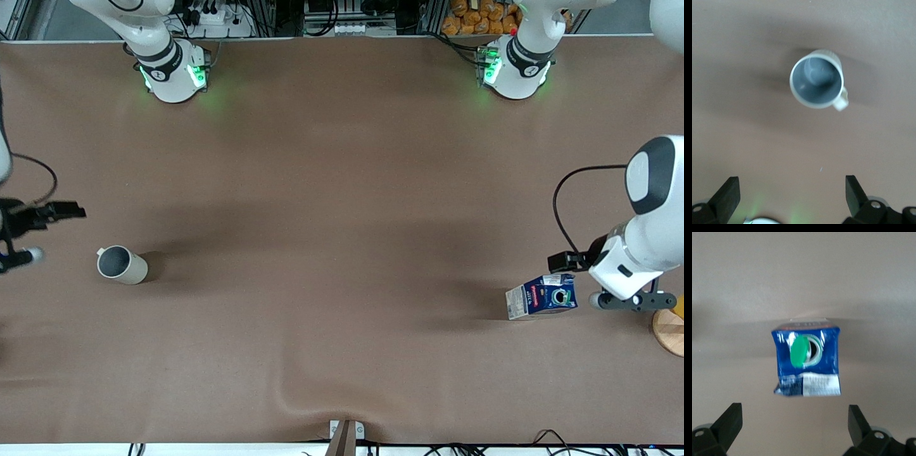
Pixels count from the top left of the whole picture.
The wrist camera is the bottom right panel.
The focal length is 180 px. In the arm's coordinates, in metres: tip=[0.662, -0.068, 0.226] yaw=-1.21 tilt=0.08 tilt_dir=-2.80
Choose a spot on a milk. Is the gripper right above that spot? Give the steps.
Milk: at (807, 363)
Going straight down, the gripper lands at: (802, 356)
Error right in the picture ≈ 0.011 m
Error up in the picture ≈ 0.041 m, ignoring height (the point only appears below the landing spot because of the viewpoint)
Picture right, in the arm's axes = (cos(yaw), sin(yaw)) = (cos(-1.21), sin(-1.21)) = (0.353, -0.936)
Picture up, in the arm's axes = (-sin(yaw), cos(yaw)) = (0.936, 0.353)
Move = error right * picture right + error up * picture up = 0.011 * (0.353, -0.936) + 0.041 * (0.936, 0.353) = (0.042, 0.004) m
Goal = tip + move = (0.662, -0.068) + (0.042, 0.004) = (0.704, -0.064) m
Length of the move = sqrt(0.042^2 + 0.004^2) = 0.042 m
Lined up (within 0.02 m)? 0.042 >= 0.02, so no
